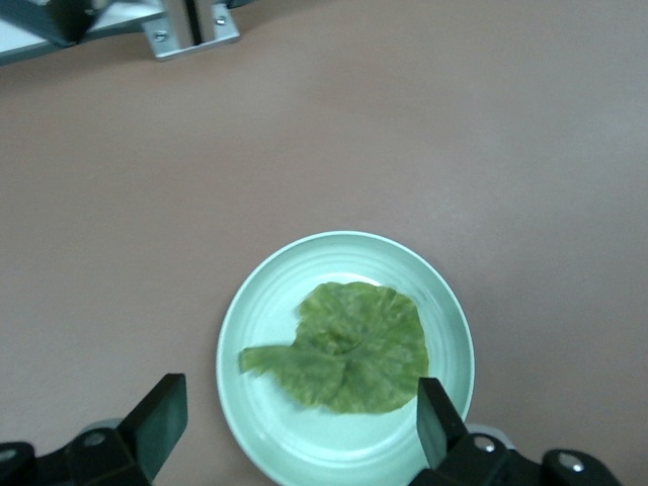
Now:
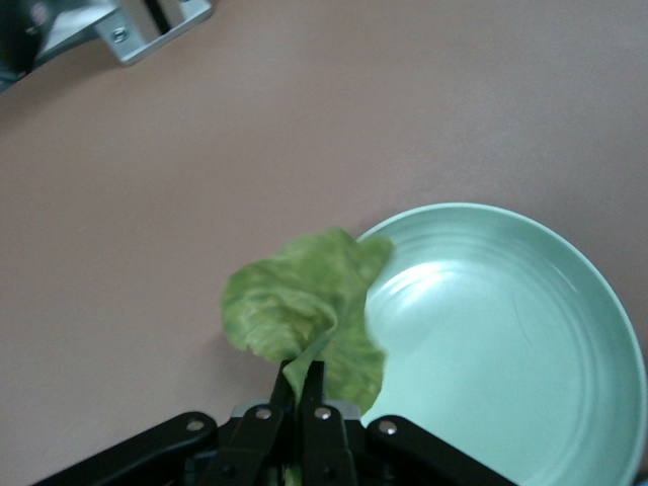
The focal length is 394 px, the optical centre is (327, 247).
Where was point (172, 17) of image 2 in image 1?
[206, 34]
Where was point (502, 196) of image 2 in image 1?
[420, 239]
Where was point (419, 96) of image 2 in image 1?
[380, 148]
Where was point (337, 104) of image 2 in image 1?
[317, 137]
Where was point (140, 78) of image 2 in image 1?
[168, 74]
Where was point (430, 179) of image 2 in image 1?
[371, 212]
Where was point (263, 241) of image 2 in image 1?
[233, 226]
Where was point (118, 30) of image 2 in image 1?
[161, 32]
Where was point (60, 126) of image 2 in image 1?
[93, 93]
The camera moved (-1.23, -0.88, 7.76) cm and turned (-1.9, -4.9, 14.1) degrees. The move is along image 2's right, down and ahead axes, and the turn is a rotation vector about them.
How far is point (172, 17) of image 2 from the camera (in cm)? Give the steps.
Same point in image 1: (206, 34)
Lens distortion: small
Without the rotation = (206, 34) rotated by (1.9, 4.9, -14.1) degrees = (191, 55)
Shift in y = 55 - 17 = 38 px
Pixels from centre = 55 - 247 = -192 px
Depth = (focal length * move down - pixels from centre * move ahead) / shift = (394 * (-0.88) - (-192) * 7.76) / 38 = (-346.72 - (-1489.92)) / 38 = 1143.2 / 38 = 30.1 cm
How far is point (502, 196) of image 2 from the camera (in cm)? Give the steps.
Same point in image 1: (420, 239)
Lens distortion: small
Without the rotation = (420, 239) rotated by (1.9, 4.9, -14.1) degrees = (450, 198)
Shift in x = 450 - 502 = -52 px
Pixels from centre = 450 - 327 = 123 px
Depth = (focal length * move right - pixels from centre * move ahead) / shift = (394 * (-1.23) - 123 * 7.76) / (-52) = (-484.62 - 954.48) / (-52) = -1439.1 / (-52) = 27.7 cm
